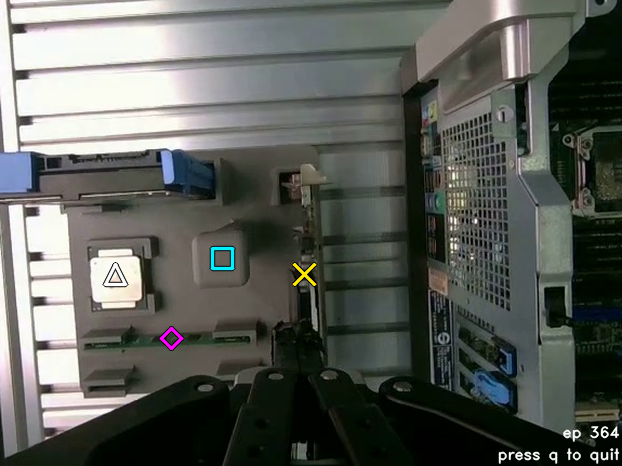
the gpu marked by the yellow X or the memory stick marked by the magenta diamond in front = gpu
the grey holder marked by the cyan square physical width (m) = 0.03
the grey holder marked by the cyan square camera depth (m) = 0.23
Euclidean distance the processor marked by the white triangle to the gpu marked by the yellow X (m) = 0.16
